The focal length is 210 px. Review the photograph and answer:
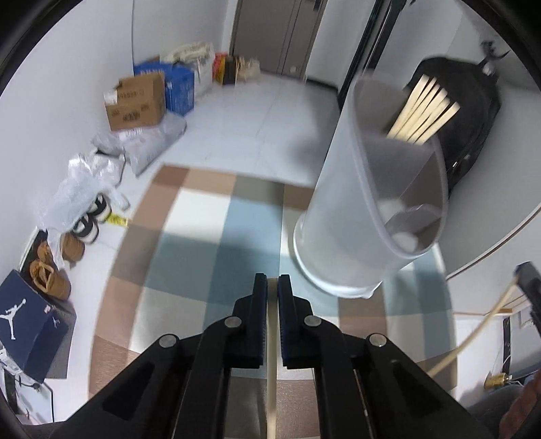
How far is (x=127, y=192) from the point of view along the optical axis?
2.318 ft

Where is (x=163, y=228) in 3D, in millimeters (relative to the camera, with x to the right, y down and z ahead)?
(-116, 8, 207)

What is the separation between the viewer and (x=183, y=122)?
37.33 inches

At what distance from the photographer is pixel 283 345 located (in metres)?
0.066

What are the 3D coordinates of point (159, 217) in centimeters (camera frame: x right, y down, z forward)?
(-12.5, -0.4, 21.3)

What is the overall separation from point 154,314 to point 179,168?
190 mm

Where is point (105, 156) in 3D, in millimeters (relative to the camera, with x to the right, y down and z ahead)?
(-724, -289, 686)

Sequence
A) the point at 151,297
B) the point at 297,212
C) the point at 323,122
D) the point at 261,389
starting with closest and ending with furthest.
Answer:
the point at 261,389 → the point at 151,297 → the point at 297,212 → the point at 323,122

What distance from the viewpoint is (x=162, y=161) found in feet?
2.728

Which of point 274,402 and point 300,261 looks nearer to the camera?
point 274,402

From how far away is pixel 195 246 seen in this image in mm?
204

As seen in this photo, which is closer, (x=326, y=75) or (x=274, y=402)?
(x=274, y=402)

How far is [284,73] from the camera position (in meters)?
1.896

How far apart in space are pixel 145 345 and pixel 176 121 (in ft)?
3.429

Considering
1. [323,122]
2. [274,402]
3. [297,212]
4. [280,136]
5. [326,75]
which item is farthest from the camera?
[326,75]

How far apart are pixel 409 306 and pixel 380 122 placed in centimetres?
21.5

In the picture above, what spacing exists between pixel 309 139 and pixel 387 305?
1114 mm

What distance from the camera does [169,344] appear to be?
0.060 metres

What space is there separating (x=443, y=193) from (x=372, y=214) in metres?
0.100

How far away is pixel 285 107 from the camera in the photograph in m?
1.374

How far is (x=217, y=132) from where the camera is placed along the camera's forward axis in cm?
102.6

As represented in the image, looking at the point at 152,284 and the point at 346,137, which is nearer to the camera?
the point at 346,137

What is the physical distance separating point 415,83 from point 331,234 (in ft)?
1.435
